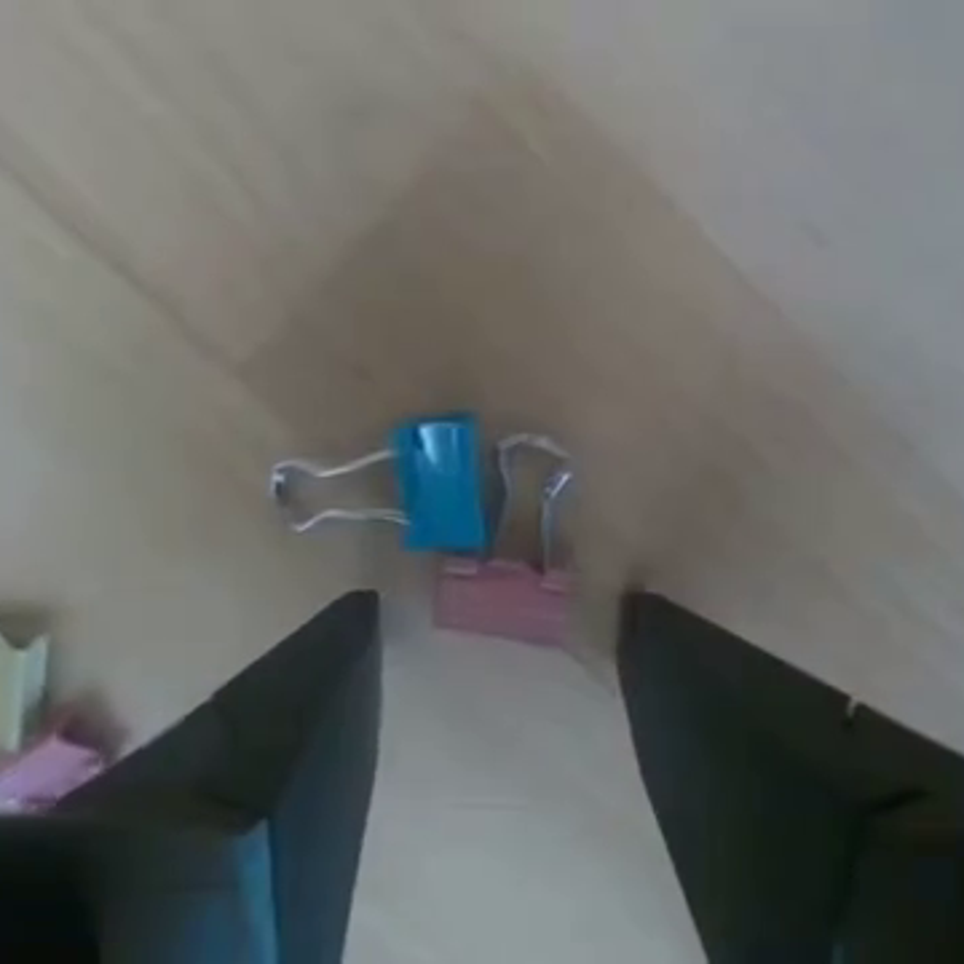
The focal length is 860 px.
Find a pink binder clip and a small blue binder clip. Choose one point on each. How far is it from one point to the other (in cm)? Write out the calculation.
Pink binder clip: pixel (504, 598), depth ≈ 10.0 cm
Small blue binder clip: pixel (432, 443), depth ≈ 9.2 cm
Gap in the image plane ≈ 1.9 cm
Depth gap = 10.0 - 9.2 = 0.8 cm
Total distance = sqrt(gap in the image plane^2 + depth gap^2) = sqrt(1.9^2 + 0.8^2) = 2.1 cm
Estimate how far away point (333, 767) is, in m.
0.067
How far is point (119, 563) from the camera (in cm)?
10.2
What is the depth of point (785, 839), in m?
0.067
